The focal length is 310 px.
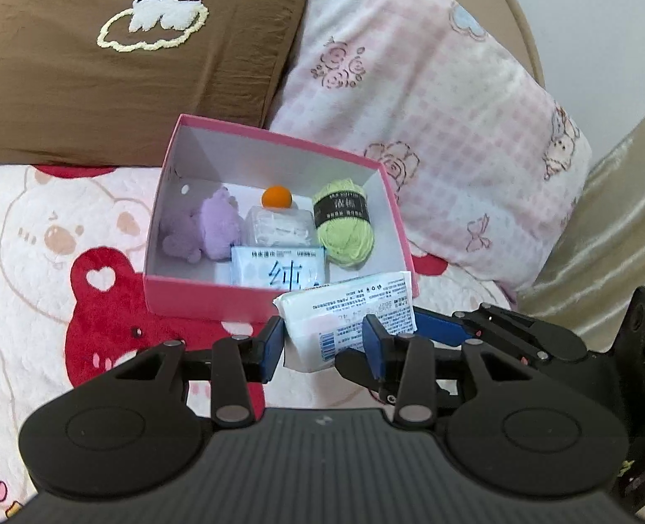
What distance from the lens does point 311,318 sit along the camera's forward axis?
0.481 ft

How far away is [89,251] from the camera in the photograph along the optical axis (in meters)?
0.290

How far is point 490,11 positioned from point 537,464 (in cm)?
56.4

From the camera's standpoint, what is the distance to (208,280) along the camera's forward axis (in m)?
0.347

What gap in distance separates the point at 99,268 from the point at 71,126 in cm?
19.4

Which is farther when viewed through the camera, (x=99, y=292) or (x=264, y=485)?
(x=99, y=292)

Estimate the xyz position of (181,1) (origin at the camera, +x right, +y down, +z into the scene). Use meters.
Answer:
(-0.173, -0.316, 0.249)

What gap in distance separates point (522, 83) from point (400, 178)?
272 mm

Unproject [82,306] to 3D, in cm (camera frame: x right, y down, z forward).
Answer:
(-26.0, 5.1, 26.2)

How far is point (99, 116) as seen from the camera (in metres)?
0.285

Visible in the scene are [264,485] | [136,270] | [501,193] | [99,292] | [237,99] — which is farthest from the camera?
[501,193]

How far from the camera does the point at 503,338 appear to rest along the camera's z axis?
0.166 m

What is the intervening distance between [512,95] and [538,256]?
1.130 ft

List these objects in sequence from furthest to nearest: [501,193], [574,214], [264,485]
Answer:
1. [574,214]
2. [501,193]
3. [264,485]

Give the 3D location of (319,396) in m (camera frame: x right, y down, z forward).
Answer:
(-0.004, 0.157, 0.342)

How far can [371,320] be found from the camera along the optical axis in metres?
0.133

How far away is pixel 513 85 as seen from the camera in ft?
1.182

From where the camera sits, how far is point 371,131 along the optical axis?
1.345 feet

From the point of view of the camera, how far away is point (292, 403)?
1.064 feet

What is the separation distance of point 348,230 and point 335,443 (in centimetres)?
34.8

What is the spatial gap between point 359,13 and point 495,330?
383 millimetres

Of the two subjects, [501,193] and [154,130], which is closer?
[154,130]

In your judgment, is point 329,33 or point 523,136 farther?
point 523,136
